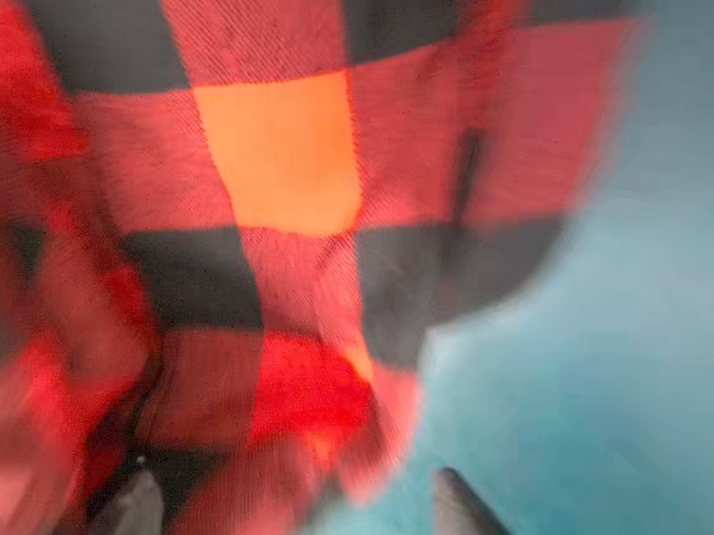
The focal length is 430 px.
Operator: How far off is the spot at x=571, y=17 from whoever took this picture, in m? No need to be exact.
Robot: 0.12
Operator: If you measured from the camera, would the spot at x=567, y=356 or the spot at x=404, y=108 be closer?
Robot: spot at x=404, y=108
Operator: Let me know the depth of the spot at x=92, y=334. Measure in m. No need to be exact.
Robot: 0.13
